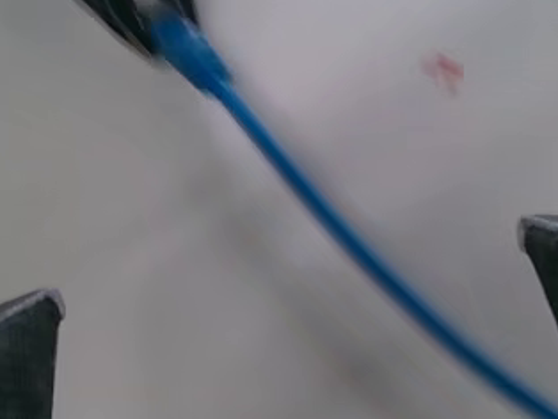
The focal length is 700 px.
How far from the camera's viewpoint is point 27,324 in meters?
0.090

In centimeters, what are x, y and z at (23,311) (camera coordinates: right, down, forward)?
(-3.3, 1.3, 8.9)

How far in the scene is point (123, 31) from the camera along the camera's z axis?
20.0 cm

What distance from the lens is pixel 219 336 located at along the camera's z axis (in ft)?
0.529

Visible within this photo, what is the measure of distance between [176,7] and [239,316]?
0.321 feet

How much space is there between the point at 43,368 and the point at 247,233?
0.088 metres

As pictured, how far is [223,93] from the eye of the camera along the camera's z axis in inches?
7.63

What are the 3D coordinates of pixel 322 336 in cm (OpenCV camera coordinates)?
(1.0, 2.9, 16.1)

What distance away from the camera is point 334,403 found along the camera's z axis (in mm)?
153

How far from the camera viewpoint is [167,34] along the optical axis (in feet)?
0.655

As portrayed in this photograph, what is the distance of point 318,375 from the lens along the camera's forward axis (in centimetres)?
15.6

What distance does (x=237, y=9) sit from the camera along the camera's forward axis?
0.683ft

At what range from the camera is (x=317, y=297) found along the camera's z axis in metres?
0.166

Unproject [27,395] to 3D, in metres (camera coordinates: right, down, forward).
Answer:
(-0.032, 0.023, 0.085)
